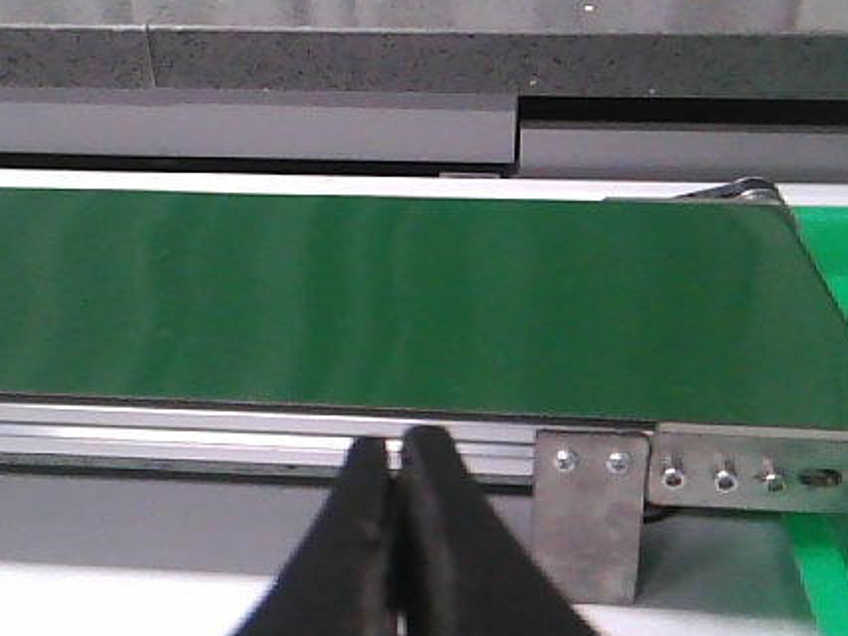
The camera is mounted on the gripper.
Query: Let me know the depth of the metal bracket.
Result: 29.6 centimetres
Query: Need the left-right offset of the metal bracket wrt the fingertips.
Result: 5.6 centimetres right
